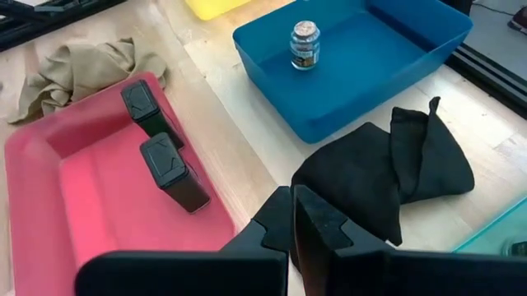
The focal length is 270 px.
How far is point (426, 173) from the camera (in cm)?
23.9
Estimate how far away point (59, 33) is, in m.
0.51
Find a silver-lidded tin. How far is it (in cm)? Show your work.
Location: (305, 43)
Edges: (303, 70), (305, 21)
Size in the image = √((305 - 303)² + (70 - 21)²) = 49 px
True size ≈ 6.5 cm
Depth = focal length × true size / size in the image = 270 × 6.5 / 49 = 35.8 cm
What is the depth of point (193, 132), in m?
0.36
